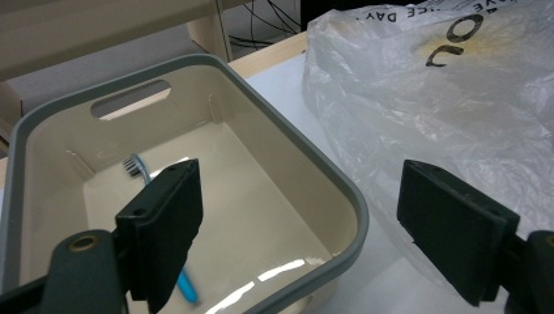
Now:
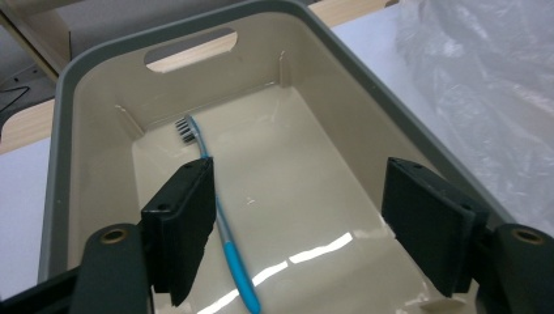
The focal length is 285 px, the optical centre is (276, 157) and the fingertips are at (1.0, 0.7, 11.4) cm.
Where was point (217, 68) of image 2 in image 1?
[156, 113]
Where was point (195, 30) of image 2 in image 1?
[133, 84]
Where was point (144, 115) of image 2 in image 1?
[93, 158]
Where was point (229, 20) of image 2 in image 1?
[161, 74]
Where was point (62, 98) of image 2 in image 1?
[15, 148]
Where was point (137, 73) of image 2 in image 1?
[85, 122]
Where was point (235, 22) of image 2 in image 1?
[167, 75]
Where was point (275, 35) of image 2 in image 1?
[201, 83]
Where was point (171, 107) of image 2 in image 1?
[119, 150]
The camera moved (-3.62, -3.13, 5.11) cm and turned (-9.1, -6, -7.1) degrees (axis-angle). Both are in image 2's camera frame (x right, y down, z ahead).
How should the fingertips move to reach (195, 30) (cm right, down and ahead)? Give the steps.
Same point in image 1: (133, 84)
Lens distortion: small
Corrected for the turn = (133, 84) rotated by (9.1, 6, 7.1) degrees = (174, 22)
Disparity in x = 174 - 195 = -21 px
Pixels from centre = 174 - 276 = -102 px
Depth = (focal length · move right - pixels from centre · move ahead) / disparity = (285 · (-3.62) - (-102) · 5.11) / (-21) = (-1031.7 - (-521.22)) / (-21) = -510.48 / (-21) = 24.3 cm
Right of the camera = (x - centre x) · depth / focal length = (195 - 276) · 24.3 / 285 = -6.9 cm
Down from the camera = (y - centre y) · depth / focal length = (30 - 157) · 24.3 / 285 = -10.8 cm
Offset = (right, down, depth) - fingertips = (-6.9, -10.8, 24.3) - (1.0, 0.7, 11.4) = (-7.9, -11.5, 12.9) cm
If I closed now, would that point be between the fingertips? no
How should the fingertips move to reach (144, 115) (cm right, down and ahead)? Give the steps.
Same point in image 1: (93, 158)
Lens distortion: small
Corrected for the turn = (93, 158) rotated by (9.1, 6, 7.1) degrees = (134, 94)
Disparity in y = 94 - 115 = -21 px
Pixels from centre = 94 - 157 = -63 px
Depth = (focal length · move down - pixels from centre · move ahead) / disparity = (285 · (-3.13) - (-63) · 5.11) / (-21) = (-892.05 - (-321.93)) / (-21) = -570.12 / (-21) = 27.1 cm
Right of the camera = (x - centre x) · depth / focal length = (144 - 276) · 27.1 / 285 = -12.6 cm
Down from the camera = (y - centre y) · depth / focal length = (115 - 157) · 27.1 / 285 = -4.0 cm
Offset = (right, down, depth) - fingertips = (-12.6, -4.0, 27.1) - (1.0, 0.7, 11.4) = (-13.6, -4.7, 15.7) cm
If I closed now, would that point be between the fingertips? no
